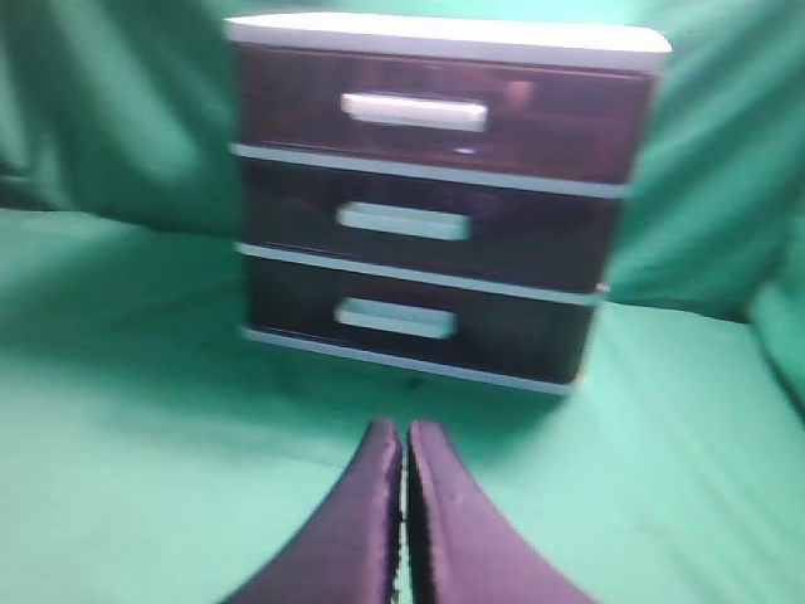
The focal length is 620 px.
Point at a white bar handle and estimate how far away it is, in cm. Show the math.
Location: (413, 113)
Endpoints: (340, 105), (486, 118)
Size in pixels = √((486 - 340)² + (118 - 105)²) = 147 px
Physical size ≈ 10.8 cm
Depth = focal length · physical size / size in pixels = 620 · 10.8 / 147 = 45.6 cm
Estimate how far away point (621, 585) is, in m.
0.351
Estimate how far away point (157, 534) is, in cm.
36.5
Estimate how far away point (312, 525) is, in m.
0.079
